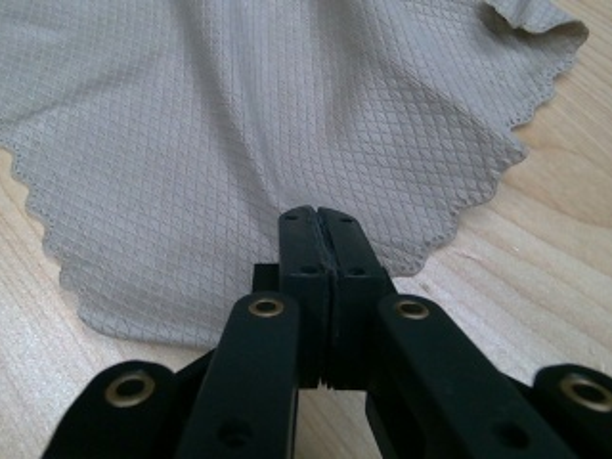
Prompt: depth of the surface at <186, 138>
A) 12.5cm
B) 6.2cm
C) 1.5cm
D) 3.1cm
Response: A

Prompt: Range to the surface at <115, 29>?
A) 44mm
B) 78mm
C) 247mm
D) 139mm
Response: D

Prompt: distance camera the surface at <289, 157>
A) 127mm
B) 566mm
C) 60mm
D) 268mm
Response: A

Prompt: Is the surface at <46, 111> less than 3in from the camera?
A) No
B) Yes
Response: A

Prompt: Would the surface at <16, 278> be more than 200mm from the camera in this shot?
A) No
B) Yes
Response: A

